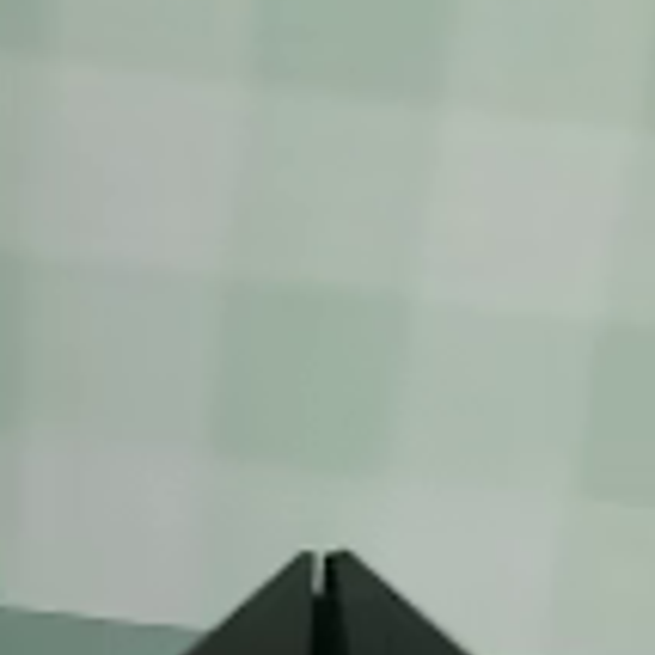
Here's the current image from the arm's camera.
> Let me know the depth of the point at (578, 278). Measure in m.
~0.316m.
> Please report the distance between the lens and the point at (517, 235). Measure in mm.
~313mm.
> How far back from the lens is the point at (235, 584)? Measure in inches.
~12.7in.
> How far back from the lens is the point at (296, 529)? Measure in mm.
~322mm.
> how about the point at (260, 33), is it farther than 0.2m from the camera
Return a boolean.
True
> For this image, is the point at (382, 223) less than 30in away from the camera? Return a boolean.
True
